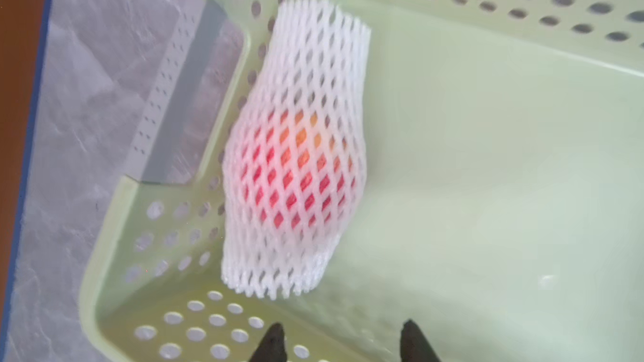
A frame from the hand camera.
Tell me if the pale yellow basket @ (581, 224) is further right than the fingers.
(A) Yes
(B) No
A
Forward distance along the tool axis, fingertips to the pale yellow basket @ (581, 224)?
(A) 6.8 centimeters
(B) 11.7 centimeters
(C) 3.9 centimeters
A
